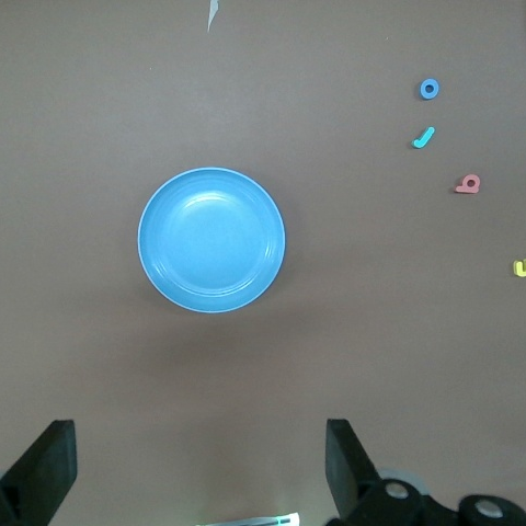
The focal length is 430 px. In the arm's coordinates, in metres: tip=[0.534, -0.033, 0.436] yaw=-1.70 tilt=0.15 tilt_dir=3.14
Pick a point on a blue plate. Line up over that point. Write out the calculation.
Blue plate: pixel (212, 227)
Where the gripper would land: (215, 240)
Gap right in the image ~ -0.003 m
Gap up in the image ~ 0.019 m
Image right, in the arm's axes = (cos(yaw), sin(yaw)) = (cos(-1.70), sin(-1.70)) = (-0.129, -0.992)
Image up, in the arm's axes = (-sin(yaw), cos(yaw)) = (0.992, -0.129)
Move = gap right * image right + gap up * image up = -0.003 * (-0.129, -0.992) + 0.019 * (0.992, -0.129) = (0.019, 0.001) m
New position = tip + move = (0.534, -0.033) + (0.019, 0.001) = (0.553, -0.032) m
Distance to move = sqrt(0.019**2 + 0.001**2) = 0.019 m
Lined up before the move (within 0.02 m)? 0.019 < 0.02, so yes
